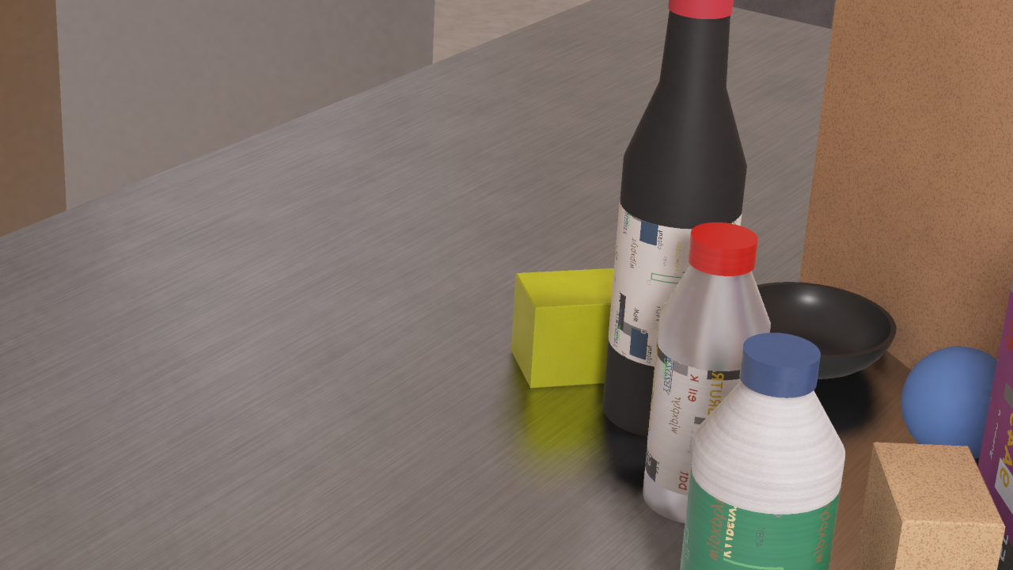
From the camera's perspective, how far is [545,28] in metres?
1.55

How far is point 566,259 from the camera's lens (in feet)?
3.69

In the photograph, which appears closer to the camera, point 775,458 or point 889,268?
point 775,458

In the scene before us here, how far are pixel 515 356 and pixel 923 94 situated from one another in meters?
0.26

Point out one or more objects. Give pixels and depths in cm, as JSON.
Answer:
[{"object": "ball", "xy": [950, 397], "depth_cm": 89.5}]

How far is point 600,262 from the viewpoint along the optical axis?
44.26 inches

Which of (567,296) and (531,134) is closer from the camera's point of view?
(567,296)

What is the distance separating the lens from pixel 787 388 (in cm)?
70.9

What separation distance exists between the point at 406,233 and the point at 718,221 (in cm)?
30.9

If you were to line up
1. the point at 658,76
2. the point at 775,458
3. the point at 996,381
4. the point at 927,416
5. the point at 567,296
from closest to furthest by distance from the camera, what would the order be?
the point at 775,458, the point at 996,381, the point at 927,416, the point at 567,296, the point at 658,76

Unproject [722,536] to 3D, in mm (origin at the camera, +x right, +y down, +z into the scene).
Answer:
(85, 99, 727)

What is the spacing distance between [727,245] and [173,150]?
1.31 meters

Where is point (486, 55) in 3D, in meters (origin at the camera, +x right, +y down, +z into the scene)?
(-0.016, -0.184, 1.481)

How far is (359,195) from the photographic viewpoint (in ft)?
3.94

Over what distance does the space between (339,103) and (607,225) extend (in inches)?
10.93

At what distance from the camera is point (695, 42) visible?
86.0 centimetres

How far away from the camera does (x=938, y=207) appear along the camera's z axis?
0.97 metres

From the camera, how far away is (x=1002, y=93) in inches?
35.90
